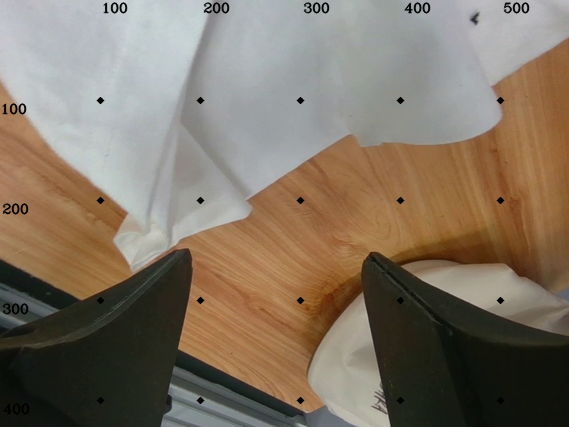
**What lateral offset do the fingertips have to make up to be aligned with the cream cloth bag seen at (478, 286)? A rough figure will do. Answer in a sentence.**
Laterally, the cream cloth bag seen at (478, 286) lies away from the gripper tips by 13 centimetres to the right.

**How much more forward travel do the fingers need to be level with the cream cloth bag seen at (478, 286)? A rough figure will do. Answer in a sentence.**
Ignoring sideways offset, the cream cloth bag seen at (478, 286) is ahead of the fingertips along the gripper's pointing direction by 4 centimetres.

